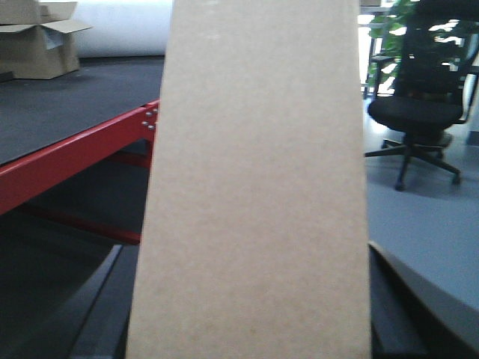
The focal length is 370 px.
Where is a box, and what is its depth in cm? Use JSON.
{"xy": [254, 172], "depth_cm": 8.3}
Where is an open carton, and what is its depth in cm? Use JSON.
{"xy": [37, 45], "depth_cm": 165.5}
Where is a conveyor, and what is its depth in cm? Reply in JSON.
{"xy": [68, 112], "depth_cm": 127.1}
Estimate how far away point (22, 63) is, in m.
1.71
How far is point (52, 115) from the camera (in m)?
1.25
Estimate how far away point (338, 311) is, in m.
0.08
